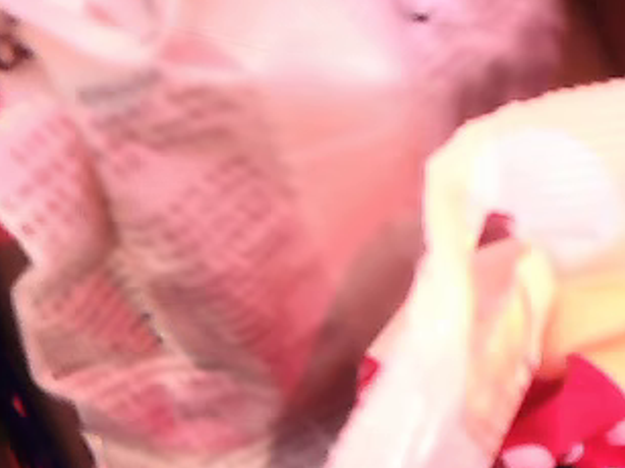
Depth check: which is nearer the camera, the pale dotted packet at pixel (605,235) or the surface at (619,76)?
pale dotted packet at pixel (605,235)
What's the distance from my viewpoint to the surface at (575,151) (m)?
0.090
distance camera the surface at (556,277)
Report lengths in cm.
9.2
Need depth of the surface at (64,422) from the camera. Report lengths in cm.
17.4
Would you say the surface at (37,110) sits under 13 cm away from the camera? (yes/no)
yes
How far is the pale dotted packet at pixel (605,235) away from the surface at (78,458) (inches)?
4.5
